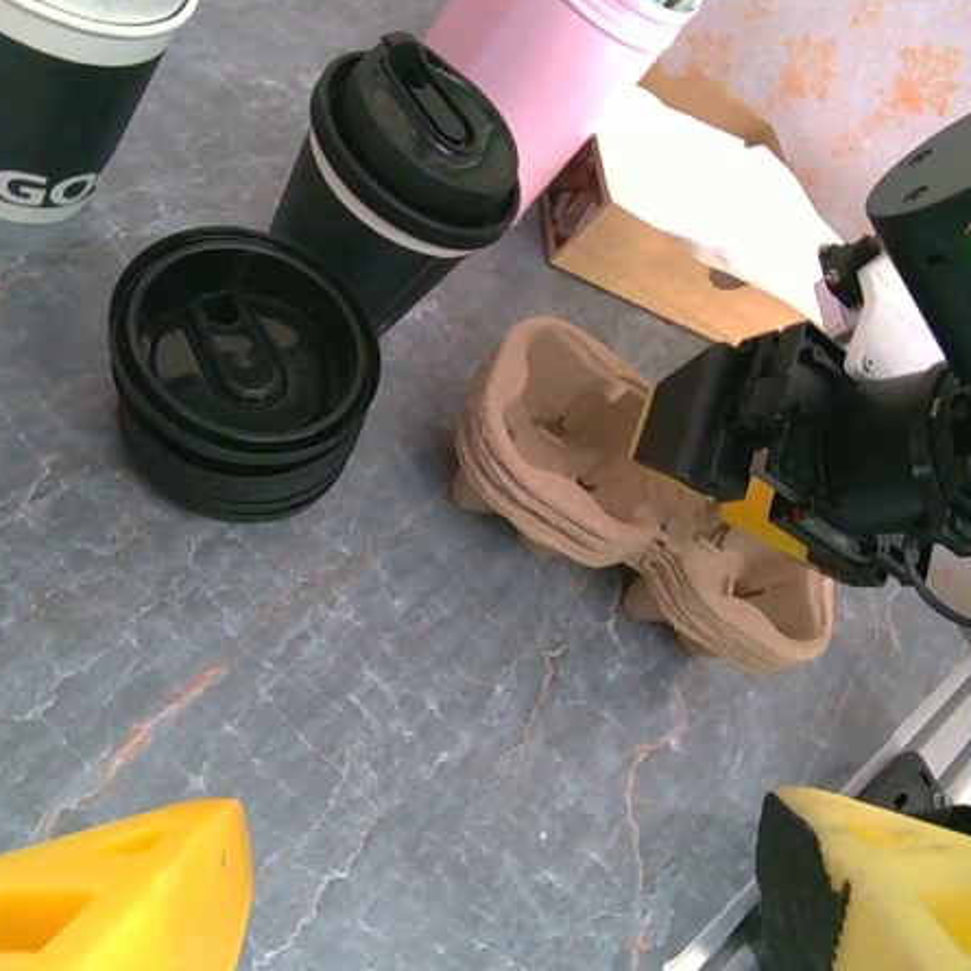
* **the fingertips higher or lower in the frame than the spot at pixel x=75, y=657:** lower
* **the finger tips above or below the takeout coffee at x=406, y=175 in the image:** below
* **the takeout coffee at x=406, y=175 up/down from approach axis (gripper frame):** 4.9cm up
